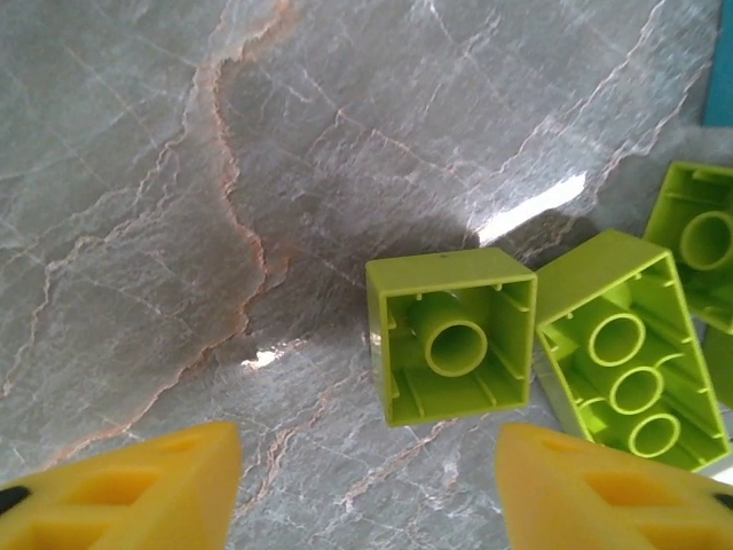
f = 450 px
- Does the longer lime brick at 619,350 sit sideways between the square lime green brick at 454,338 and the image's left edge?
A. yes
B. no
- B
- If the robot finishes with the square lime green brick at 454,338 and moves on to the longer lime brick at 619,350, is its sideways motion in the image to the left or right?
A. left
B. right
- B
